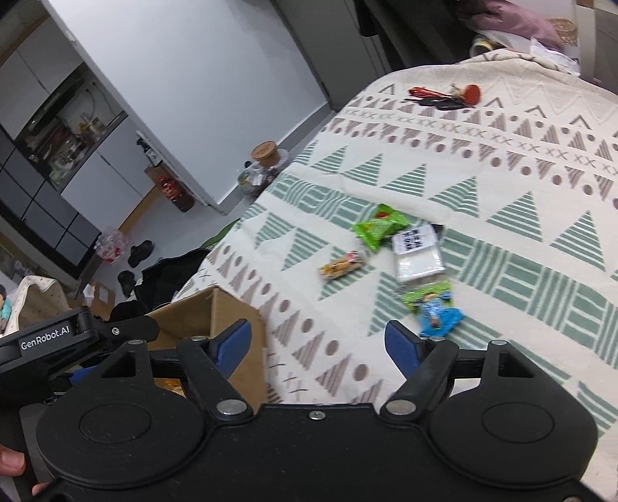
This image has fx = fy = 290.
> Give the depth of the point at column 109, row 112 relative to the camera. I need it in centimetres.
Depth: 202.8 cm.
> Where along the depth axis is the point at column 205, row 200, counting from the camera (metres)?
The depth is 1.613 m.
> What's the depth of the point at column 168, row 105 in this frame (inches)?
Around 42.5 in.
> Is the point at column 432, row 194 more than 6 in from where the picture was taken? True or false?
True
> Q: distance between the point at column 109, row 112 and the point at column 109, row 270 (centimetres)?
I'd say 154.9 cm.
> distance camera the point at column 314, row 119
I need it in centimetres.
The camera is 161.9 cm from the point at column 314, row 119.
